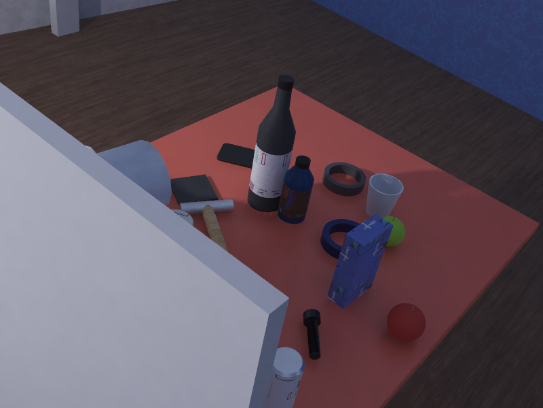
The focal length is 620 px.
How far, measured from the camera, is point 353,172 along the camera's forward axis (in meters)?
1.476

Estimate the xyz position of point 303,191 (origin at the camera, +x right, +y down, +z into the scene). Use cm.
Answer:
(6.6, -2.6, 126.6)

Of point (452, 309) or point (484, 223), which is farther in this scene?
point (484, 223)

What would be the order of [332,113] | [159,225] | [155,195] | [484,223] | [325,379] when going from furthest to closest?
[332,113] > [484,223] > [325,379] > [155,195] > [159,225]

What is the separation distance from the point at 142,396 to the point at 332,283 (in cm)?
62.5

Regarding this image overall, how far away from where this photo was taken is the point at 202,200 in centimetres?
132.4

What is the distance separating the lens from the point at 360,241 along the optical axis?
3.474 feet

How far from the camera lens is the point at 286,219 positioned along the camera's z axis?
1.315m

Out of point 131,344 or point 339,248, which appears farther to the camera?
point 339,248

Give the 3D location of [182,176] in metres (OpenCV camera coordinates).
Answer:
(-0.200, -0.061, 1.389)

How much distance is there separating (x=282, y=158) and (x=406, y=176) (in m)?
0.408

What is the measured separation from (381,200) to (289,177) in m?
0.215

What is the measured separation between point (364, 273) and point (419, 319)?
12.6 centimetres

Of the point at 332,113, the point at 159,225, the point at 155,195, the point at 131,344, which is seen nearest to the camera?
the point at 159,225

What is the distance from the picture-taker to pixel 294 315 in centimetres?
112.3

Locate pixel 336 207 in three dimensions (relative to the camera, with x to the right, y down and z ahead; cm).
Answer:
(14.6, 0.8, 138.4)

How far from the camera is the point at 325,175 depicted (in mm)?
1430

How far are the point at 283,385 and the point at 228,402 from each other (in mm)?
429

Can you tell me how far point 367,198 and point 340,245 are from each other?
0.167m

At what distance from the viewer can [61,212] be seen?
51.7cm

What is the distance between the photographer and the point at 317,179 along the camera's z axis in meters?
1.456

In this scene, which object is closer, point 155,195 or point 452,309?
point 155,195

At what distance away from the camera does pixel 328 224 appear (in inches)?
51.05
